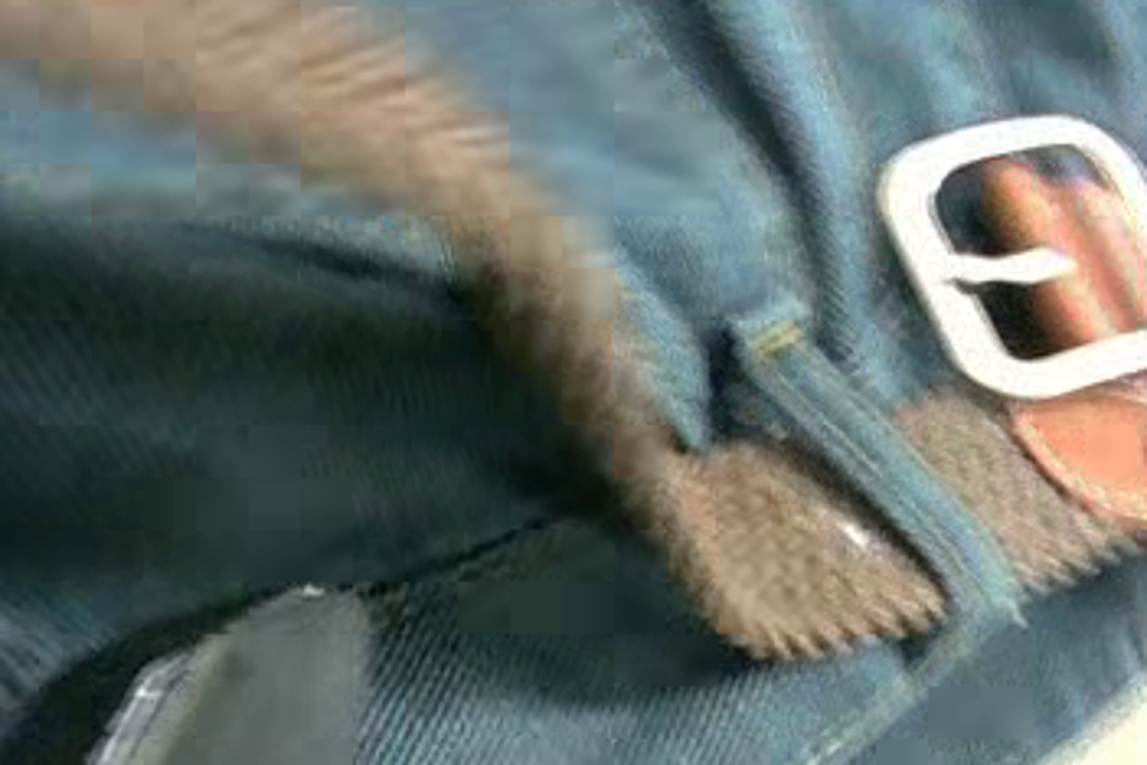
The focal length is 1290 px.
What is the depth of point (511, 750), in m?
0.120
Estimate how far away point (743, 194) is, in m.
0.147
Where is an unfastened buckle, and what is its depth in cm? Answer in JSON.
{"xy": [949, 272], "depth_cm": 16.4}
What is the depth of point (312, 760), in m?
0.086
